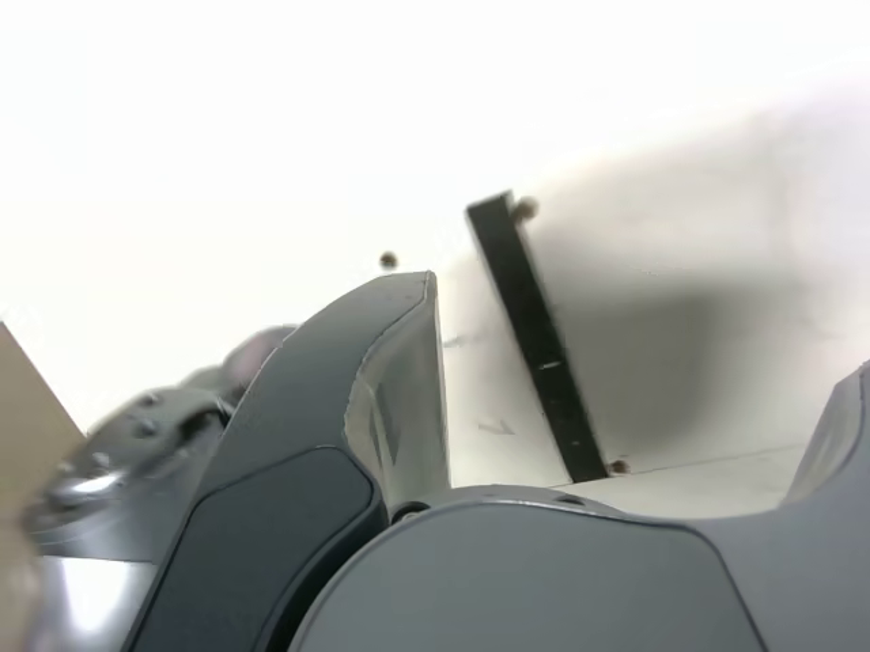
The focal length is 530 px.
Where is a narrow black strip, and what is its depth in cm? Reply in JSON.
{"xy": [494, 224], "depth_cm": 22.2}
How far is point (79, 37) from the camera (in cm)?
22.4
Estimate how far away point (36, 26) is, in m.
0.23
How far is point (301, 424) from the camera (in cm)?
7.9
